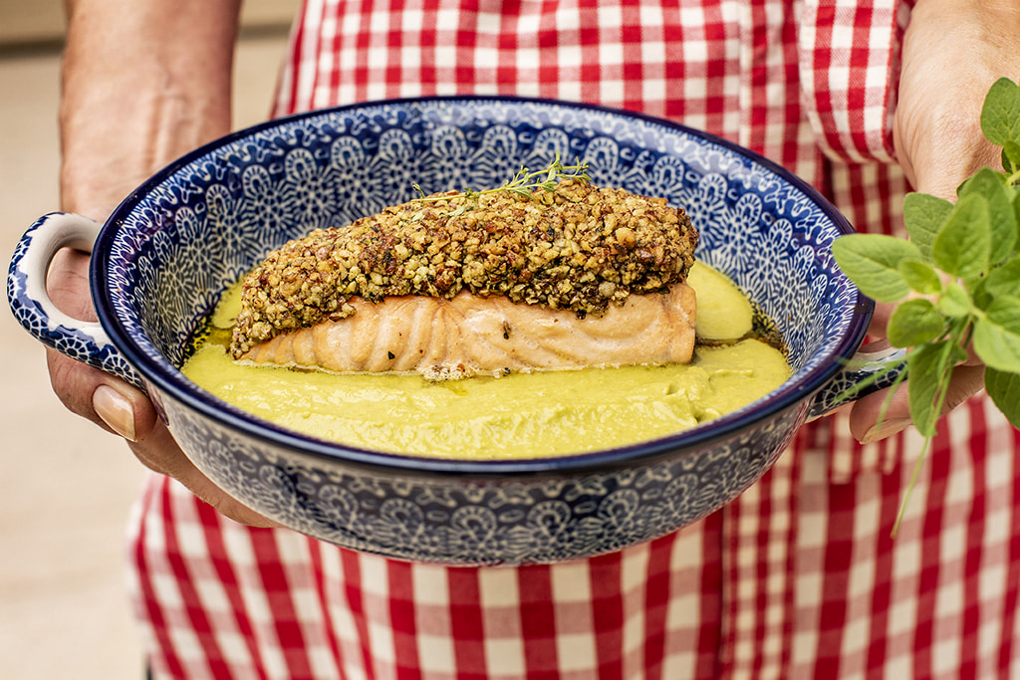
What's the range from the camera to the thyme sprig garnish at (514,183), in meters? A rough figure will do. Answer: roughly 0.42 m
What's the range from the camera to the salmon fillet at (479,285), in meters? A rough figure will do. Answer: roughly 0.40 m
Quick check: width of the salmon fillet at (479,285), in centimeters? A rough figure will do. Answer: roughly 5 cm
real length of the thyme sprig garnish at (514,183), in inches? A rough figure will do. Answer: roughly 2 in
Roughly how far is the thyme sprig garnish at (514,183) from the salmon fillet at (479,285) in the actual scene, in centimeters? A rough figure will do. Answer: roughly 4 cm
